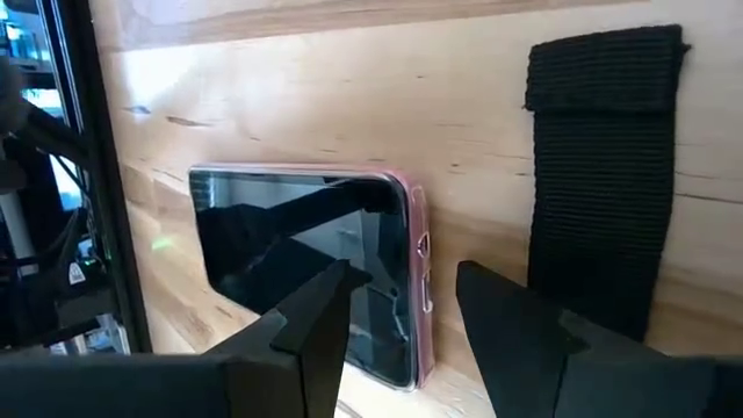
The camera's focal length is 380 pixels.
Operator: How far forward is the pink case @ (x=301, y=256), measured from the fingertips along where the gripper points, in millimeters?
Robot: 37 millimeters from the fingertips.
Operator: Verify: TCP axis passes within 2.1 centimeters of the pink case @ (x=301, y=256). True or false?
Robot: False.
